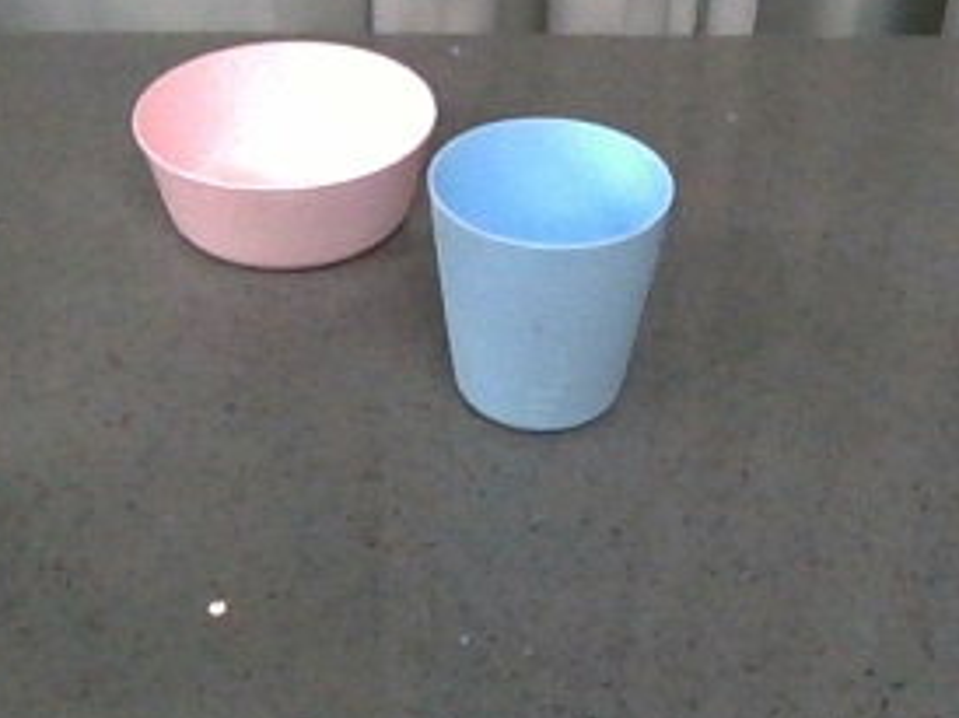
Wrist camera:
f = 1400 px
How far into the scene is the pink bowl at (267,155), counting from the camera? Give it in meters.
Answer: 0.619 meters
